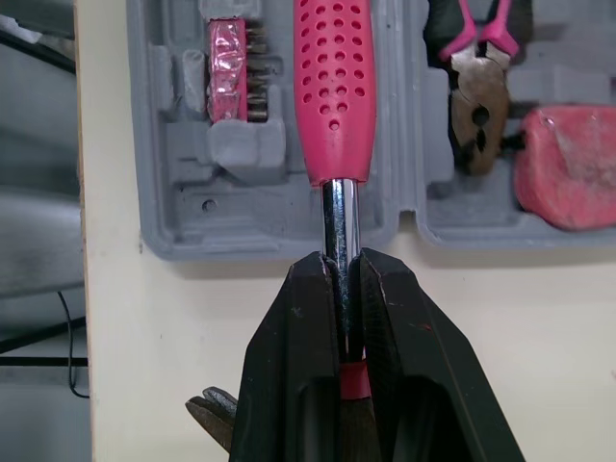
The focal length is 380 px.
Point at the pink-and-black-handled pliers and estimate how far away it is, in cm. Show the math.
Location: (477, 60)
Edges: (478, 35), (478, 174)
Size in the image = 174 − 35 = 139 px
Physical size ≈ 6.4 cm
Distance from the camera = focal length × physical size / size in the image = 380 × 6.4 / 139 = 17.5 cm
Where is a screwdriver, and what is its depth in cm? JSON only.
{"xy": [334, 86], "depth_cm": 9.9}
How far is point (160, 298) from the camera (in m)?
0.19
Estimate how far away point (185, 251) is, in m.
0.17
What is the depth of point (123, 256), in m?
0.19
